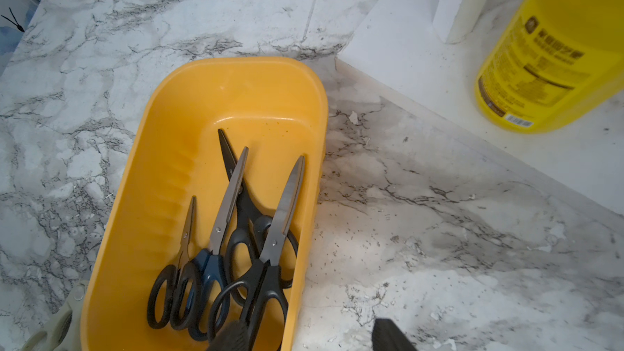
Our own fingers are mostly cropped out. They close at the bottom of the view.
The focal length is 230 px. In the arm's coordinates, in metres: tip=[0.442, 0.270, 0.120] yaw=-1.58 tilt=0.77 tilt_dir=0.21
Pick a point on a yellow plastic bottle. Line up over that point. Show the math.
Yellow plastic bottle: pixel (554, 66)
Going straight down, the gripper lands at: (330, 304)
Gap right in the image ≈ 0.130 m
Gap up in the image ≈ 0.122 m
Image right, in the arm's axes = (cos(yaw), sin(yaw)) = (cos(-1.58), sin(-1.58)) = (-0.009, -1.000)
Image up, in the arm's axes = (-sin(yaw), cos(yaw)) = (1.000, -0.009)
Move = gap right × image right + gap up × image up = 0.130 × (-0.009, -1.000) + 0.122 × (1.000, -0.009) = (0.121, -0.131) m
Target = tip + move = (0.442, 0.270) + (0.121, -0.131) = (0.563, 0.139) m
Distance to move = √(0.121² + (-0.131)²) = 0.178 m
Lined up to begin with (within 0.02 m)? 0.178 ≥ 0.02, so no
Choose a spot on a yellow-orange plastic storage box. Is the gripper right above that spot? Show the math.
Yellow-orange plastic storage box: pixel (155, 197)
Going straight down, the gripper lands at: (330, 304)
Gap right in the image ≈ -0.154 m
Gap up in the image ≈ 0.085 m
Image right, in the arm's axes = (cos(yaw), sin(yaw)) = (cos(-1.58), sin(-1.58)) = (-0.009, -1.000)
Image up, in the arm's axes = (-sin(yaw), cos(yaw)) = (1.000, -0.009)
Move = gap right × image right + gap up × image up = -0.154 × (-0.009, -1.000) + 0.085 × (1.000, -0.009) = (0.086, 0.153) m
Target = tip + move = (0.442, 0.270) + (0.086, 0.153) = (0.528, 0.423) m
Distance to move = √(0.086² + 0.153²) = 0.176 m
Lined up (within 0.02 m)? 0.176 ≥ 0.02, so no
